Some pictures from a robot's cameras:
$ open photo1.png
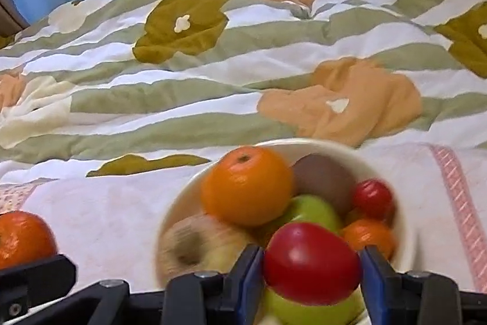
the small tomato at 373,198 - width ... 1.2 in
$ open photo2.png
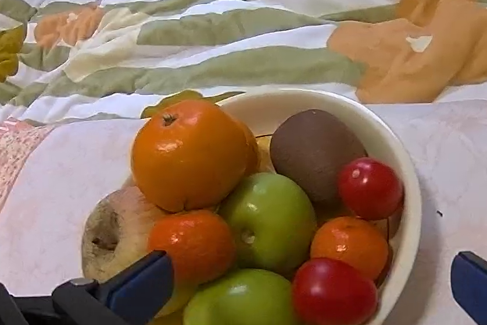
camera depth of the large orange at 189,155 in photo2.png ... 7.6 in
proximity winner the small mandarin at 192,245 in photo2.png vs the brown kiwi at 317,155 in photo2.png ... the small mandarin
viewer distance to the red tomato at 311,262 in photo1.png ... 5.2 in
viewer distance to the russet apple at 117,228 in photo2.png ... 8.1 in
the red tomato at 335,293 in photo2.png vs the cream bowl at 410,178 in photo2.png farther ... the cream bowl
